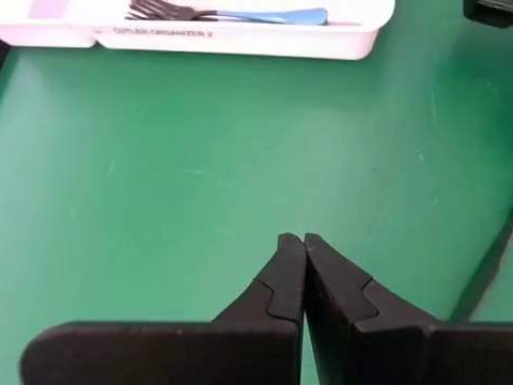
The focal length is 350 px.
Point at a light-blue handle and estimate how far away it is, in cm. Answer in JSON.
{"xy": [310, 16], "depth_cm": 28.3}
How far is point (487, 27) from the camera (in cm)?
26.8
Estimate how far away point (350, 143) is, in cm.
26.0
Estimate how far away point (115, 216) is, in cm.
27.8
